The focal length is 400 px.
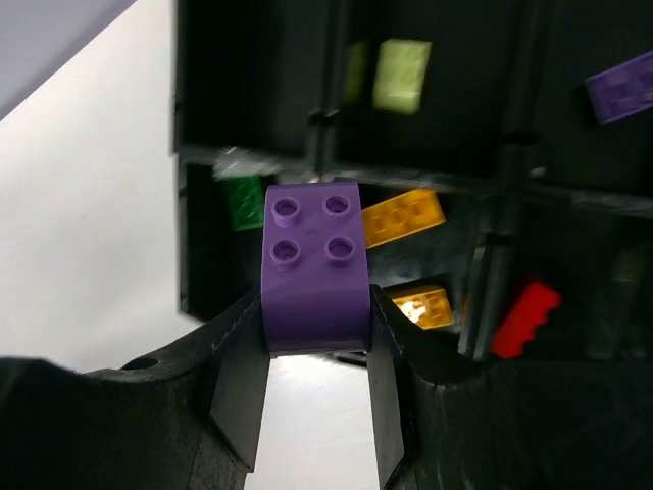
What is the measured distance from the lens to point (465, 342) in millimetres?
268

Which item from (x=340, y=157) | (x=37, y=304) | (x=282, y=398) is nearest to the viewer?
(x=340, y=157)

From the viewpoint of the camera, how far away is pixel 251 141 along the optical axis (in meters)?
0.361

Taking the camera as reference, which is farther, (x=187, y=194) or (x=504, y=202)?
(x=187, y=194)

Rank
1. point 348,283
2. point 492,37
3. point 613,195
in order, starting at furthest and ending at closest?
1. point 492,37
2. point 613,195
3. point 348,283

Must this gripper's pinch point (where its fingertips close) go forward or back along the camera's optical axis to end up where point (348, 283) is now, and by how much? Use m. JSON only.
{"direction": "back", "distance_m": 0.035}

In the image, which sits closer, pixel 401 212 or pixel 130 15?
pixel 401 212

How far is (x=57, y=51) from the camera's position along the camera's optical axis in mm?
392

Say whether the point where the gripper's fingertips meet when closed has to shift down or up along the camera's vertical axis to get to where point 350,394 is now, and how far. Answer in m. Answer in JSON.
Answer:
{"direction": "down", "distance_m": 0.130}

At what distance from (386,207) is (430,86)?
0.323ft

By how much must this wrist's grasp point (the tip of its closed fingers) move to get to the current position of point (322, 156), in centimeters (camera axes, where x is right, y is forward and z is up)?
(-0.2, 11.3, 7.5)

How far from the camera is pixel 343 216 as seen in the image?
0.126 meters

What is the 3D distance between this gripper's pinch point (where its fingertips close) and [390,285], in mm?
215

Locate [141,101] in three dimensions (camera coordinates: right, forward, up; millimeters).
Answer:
(-187, 386, 137)

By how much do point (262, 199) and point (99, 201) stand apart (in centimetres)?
20.9

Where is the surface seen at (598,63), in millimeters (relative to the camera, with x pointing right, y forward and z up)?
(180, 271, 122)

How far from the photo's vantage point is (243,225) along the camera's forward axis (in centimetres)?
36.6

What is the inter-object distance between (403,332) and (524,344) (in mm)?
268

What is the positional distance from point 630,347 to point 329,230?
30.0cm

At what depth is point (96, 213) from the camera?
17.29 inches

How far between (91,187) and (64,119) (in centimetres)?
7.4

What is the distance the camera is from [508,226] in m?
0.242

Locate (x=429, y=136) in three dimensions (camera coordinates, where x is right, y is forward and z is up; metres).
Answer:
(0.074, 0.315, 0.084)

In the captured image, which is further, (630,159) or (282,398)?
(282,398)

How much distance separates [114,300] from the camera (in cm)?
46.3

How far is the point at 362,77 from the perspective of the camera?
0.958ft

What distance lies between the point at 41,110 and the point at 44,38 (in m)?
0.087
